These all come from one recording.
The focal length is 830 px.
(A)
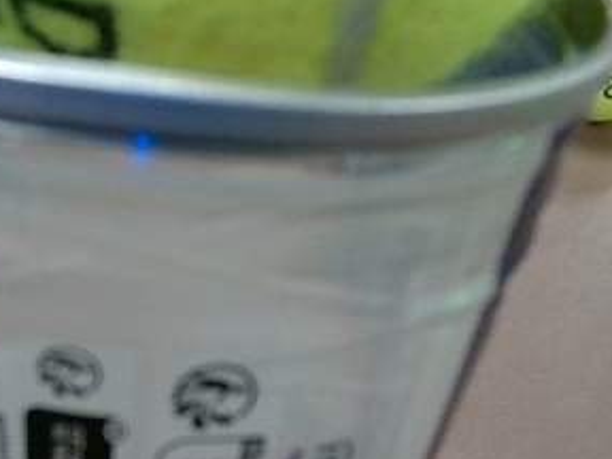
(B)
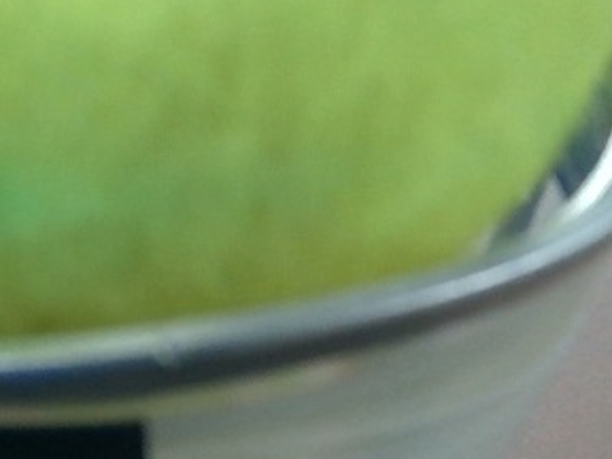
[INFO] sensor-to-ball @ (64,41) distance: 11.5 centimeters
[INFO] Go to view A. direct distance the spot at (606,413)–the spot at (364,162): 28.7 centimeters
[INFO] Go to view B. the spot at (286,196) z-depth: 12.4 centimeters
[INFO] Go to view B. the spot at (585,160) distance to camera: 16.5 centimeters
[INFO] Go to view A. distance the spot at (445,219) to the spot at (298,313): 1.3 centimeters
